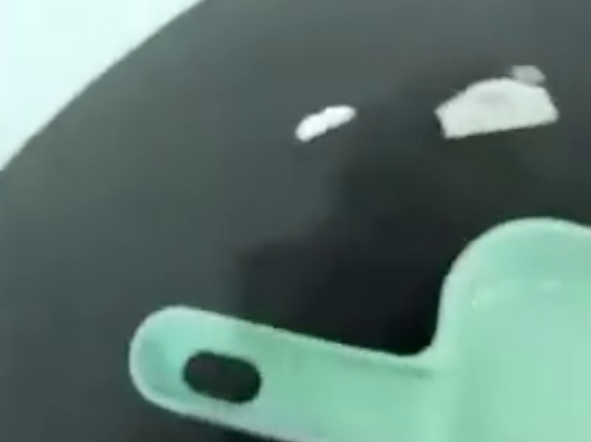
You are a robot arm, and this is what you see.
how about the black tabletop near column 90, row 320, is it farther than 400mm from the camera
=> nope
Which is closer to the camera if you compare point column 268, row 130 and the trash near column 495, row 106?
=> The closer one is the trash near column 495, row 106.
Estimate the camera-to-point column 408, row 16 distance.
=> 304mm or so.
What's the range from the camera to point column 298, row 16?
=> Close to 343mm.
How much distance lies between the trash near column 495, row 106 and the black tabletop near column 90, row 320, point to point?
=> I'd say 221mm.
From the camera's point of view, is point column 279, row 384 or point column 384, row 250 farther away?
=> Point column 384, row 250 lies farther out.
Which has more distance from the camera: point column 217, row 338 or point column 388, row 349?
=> I'd go with point column 388, row 349.
